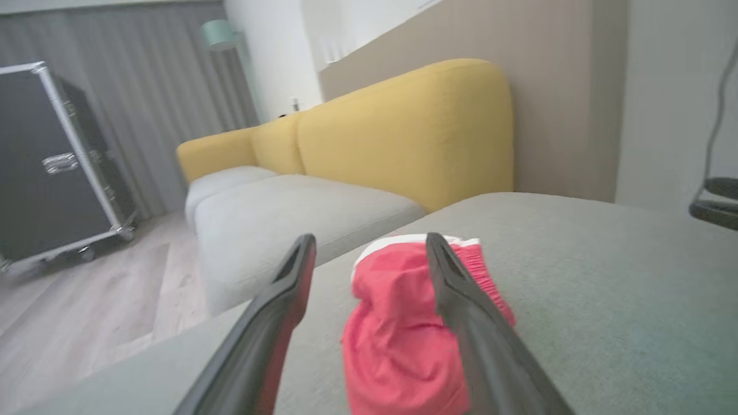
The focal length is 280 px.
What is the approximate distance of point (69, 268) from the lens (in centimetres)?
189.9

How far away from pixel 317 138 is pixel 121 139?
2669 mm

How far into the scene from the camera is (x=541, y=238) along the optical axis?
0.387m

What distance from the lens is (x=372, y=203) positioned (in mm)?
776

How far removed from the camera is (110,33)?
2551mm

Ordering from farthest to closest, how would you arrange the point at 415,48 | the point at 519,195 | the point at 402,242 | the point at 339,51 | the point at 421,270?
1. the point at 339,51
2. the point at 415,48
3. the point at 519,195
4. the point at 402,242
5. the point at 421,270

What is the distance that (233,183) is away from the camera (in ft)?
5.485

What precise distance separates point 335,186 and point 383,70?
64.1cm

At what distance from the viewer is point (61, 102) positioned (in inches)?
67.64

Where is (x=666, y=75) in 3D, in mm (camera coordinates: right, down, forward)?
(800, -391, 711)

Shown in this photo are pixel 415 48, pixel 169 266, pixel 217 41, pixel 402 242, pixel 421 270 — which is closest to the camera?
pixel 421 270

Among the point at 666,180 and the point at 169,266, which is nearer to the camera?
the point at 666,180

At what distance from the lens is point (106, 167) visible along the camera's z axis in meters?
2.259

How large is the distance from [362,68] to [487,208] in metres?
1.172

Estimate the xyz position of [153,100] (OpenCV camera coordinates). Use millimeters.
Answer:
(-2238, -1251, 2832)

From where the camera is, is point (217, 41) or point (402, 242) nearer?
point (402, 242)

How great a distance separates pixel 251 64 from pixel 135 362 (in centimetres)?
329.0

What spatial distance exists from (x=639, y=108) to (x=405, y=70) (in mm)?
800

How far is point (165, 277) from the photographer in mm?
1451

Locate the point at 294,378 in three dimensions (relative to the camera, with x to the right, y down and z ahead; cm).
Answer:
(-6.4, 13.7, 24.1)

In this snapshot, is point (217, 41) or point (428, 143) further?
point (217, 41)

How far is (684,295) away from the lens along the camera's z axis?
0.836 feet

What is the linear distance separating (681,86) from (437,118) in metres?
0.656
